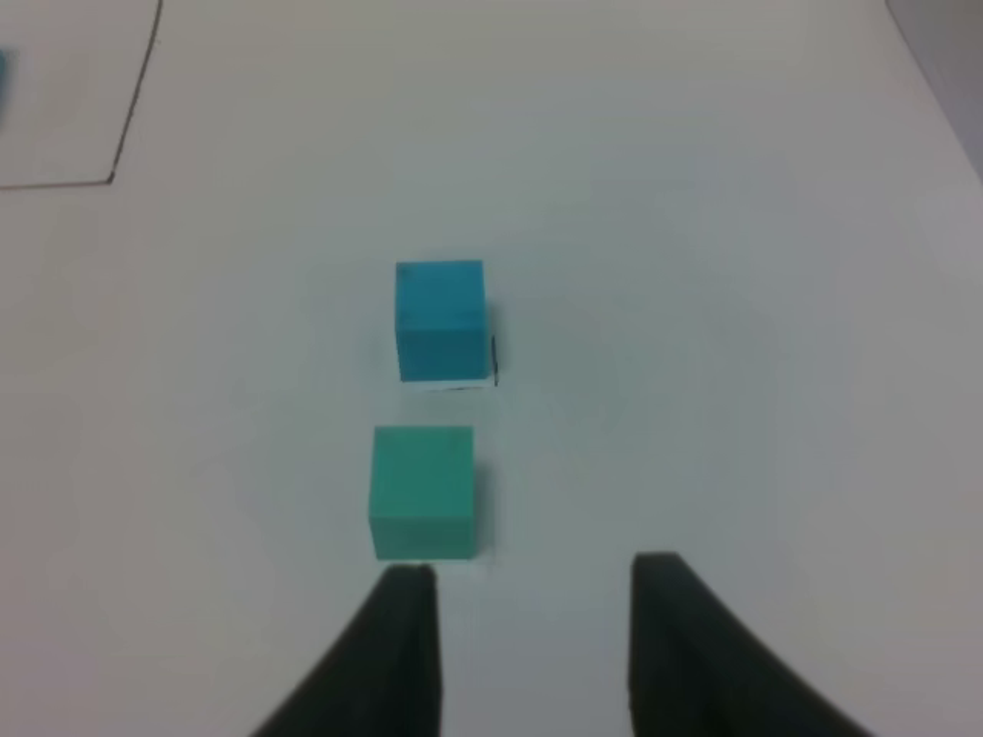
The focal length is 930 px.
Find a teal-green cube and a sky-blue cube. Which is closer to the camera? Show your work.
Teal-green cube: pixel (423, 492), depth ≈ 36.1 cm
Sky-blue cube: pixel (441, 318), depth ≈ 41.0 cm
Compare the depths: 36.1 < 41.0
Closer to the camera: teal-green cube
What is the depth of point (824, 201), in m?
0.525
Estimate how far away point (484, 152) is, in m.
0.544
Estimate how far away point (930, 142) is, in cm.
55.9
